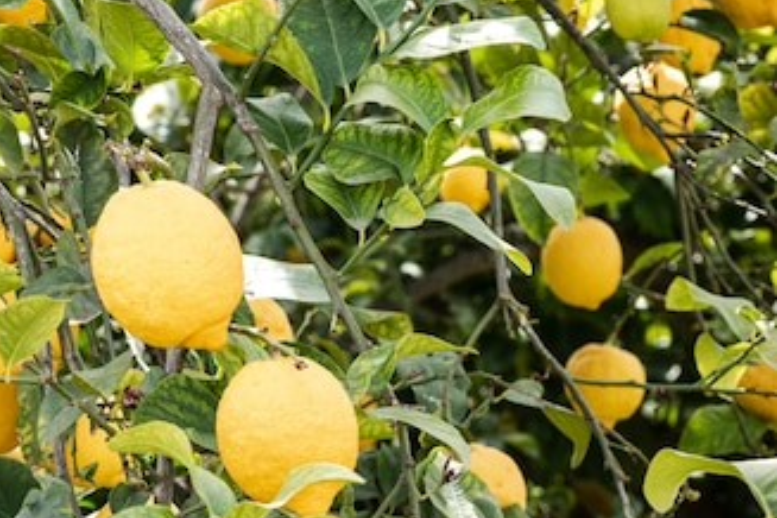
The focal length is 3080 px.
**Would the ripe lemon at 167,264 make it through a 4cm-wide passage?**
No

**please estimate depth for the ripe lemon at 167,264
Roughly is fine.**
Roughly 142cm

